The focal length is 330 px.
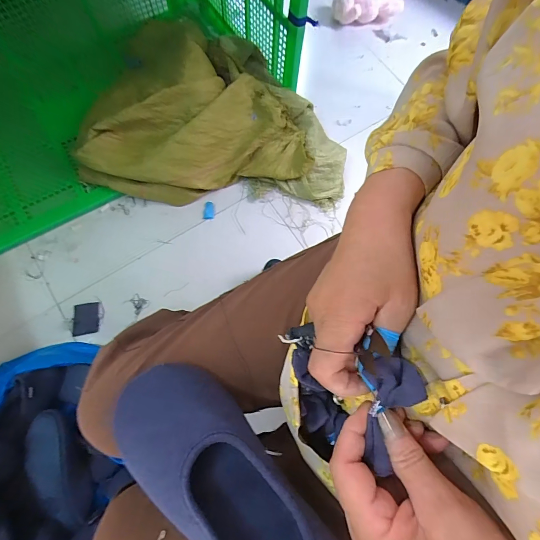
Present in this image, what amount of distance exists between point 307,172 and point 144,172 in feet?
1.406

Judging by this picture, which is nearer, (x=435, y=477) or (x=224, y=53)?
(x=435, y=477)

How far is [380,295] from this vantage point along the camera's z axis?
212 millimetres

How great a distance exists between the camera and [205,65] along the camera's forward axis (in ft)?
2.906

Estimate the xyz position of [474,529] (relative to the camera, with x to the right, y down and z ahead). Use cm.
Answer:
(10.4, 13.2, 16.7)

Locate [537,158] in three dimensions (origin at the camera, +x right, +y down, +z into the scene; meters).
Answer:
(0.129, -0.054, 0.159)

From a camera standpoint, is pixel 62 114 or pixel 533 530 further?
pixel 62 114

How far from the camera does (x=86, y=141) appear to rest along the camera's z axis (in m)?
0.815

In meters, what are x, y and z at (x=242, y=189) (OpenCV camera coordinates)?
(-0.079, -0.229, 0.937)

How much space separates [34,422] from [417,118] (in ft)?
2.777

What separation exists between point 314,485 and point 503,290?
0.799 feet

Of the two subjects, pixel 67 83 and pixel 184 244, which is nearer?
pixel 184 244

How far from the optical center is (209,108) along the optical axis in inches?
32.58

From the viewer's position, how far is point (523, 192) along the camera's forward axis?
0.160 metres

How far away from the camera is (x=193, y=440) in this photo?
27.0 centimetres

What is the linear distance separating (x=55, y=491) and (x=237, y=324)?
0.618 m

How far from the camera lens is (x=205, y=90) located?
84.0 cm

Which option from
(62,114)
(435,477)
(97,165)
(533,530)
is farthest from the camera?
(62,114)

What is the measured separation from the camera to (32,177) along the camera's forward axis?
923mm

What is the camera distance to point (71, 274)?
2.797 ft

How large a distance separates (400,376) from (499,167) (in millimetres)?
134

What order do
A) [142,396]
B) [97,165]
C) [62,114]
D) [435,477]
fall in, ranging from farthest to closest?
[62,114] > [97,165] > [142,396] > [435,477]

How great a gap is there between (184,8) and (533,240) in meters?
1.375
